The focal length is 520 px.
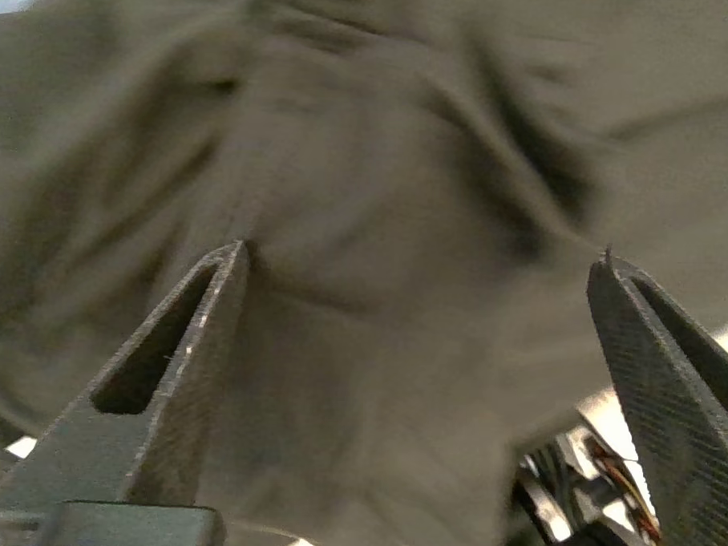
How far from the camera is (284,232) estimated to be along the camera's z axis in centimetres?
15.4

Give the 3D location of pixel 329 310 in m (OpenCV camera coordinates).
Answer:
(-0.011, 0.012, 0.164)

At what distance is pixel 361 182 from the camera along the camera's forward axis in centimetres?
15.7

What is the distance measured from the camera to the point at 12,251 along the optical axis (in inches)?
5.39

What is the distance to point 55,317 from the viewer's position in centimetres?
14.7

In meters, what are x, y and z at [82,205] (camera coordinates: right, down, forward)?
(-0.075, -0.018, 0.142)

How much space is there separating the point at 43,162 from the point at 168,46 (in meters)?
0.043

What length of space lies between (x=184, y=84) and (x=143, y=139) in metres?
0.019

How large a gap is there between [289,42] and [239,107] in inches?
0.90

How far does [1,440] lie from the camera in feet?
0.487

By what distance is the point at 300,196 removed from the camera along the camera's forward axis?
153 mm

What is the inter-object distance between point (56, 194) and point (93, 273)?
2.4 centimetres

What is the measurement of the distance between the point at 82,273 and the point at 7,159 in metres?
0.034

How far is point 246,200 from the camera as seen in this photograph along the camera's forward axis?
0.151m

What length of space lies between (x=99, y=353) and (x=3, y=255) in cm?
3.6

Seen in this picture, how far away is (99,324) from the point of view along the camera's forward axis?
0.151 meters

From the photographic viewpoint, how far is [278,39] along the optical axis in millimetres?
148

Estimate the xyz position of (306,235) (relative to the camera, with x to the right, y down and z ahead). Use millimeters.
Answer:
(-17, -11, 155)
